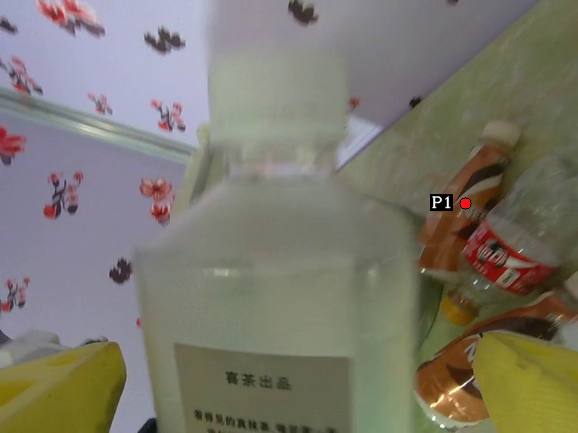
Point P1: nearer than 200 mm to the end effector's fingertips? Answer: Nope
